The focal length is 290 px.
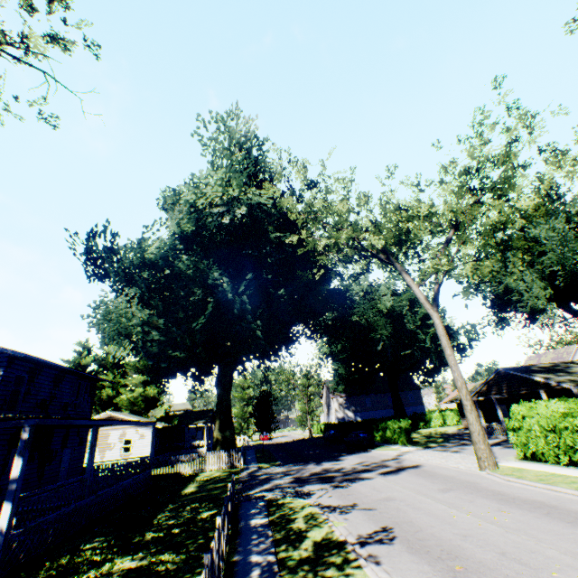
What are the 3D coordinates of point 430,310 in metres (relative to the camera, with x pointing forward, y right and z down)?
(19.33, 9.45, 1.42)

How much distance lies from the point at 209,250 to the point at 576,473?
24576 mm

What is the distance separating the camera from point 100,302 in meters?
29.5

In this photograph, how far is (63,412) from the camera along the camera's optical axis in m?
19.9

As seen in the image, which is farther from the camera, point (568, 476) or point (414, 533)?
point (568, 476)

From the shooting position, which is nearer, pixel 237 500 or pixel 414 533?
pixel 414 533

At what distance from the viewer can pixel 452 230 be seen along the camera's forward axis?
20.8 meters

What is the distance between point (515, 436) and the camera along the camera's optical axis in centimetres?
1695

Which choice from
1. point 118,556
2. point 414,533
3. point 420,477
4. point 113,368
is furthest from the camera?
point 113,368

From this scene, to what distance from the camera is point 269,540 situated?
9.14 metres

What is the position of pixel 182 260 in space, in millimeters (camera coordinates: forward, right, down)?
(22312, -8193, -2196)

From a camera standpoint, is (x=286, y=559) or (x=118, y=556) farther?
(x=118, y=556)

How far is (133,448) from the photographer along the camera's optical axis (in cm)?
3381

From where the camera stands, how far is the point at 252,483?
61.0ft

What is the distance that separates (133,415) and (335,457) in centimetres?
2687

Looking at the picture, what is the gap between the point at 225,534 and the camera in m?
8.73

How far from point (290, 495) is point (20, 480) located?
36.4 ft

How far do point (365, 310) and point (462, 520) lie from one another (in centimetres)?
3851

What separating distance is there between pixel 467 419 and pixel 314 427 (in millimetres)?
55702

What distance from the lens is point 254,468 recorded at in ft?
80.6

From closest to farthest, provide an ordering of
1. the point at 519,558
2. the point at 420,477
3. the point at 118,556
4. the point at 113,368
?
the point at 519,558 < the point at 118,556 < the point at 420,477 < the point at 113,368

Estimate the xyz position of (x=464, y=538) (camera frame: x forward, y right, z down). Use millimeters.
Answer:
(8016, 4872, 6926)

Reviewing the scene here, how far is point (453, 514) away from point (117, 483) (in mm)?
17344
